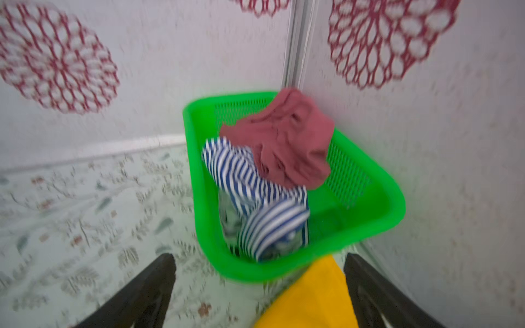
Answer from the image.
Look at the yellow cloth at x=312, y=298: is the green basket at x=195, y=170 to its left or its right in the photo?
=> left
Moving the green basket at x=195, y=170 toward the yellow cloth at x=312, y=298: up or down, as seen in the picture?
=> down
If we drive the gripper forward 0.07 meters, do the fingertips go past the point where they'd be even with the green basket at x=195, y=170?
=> no
